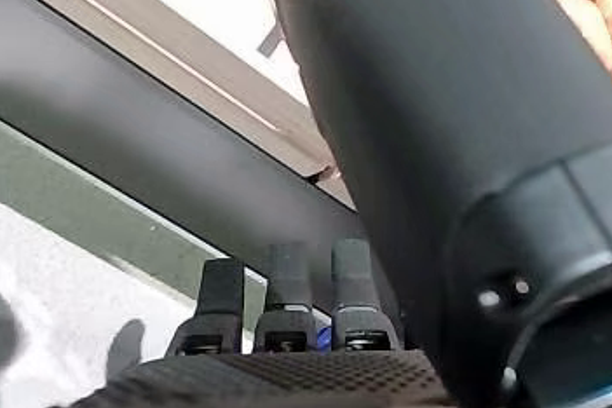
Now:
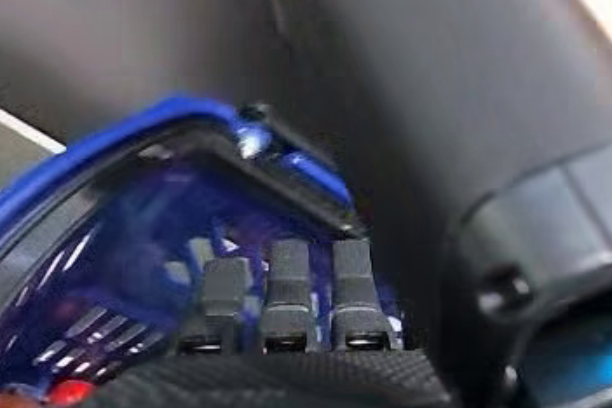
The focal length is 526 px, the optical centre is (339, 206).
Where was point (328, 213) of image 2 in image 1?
hidden
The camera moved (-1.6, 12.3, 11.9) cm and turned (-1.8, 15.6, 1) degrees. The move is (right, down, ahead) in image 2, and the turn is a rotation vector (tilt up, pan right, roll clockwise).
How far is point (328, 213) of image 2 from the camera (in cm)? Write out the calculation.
Match in image 1: hidden, so can't triangulate
Estimated depth ≈ 25.9 cm
